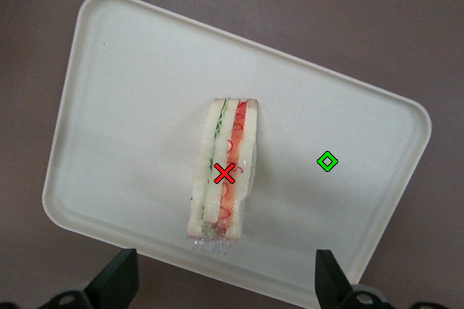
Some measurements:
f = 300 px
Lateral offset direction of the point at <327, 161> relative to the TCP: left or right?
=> Right
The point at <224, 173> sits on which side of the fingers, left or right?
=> Left
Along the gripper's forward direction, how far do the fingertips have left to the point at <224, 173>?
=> About 116 mm
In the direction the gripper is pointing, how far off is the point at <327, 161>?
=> About 168 mm
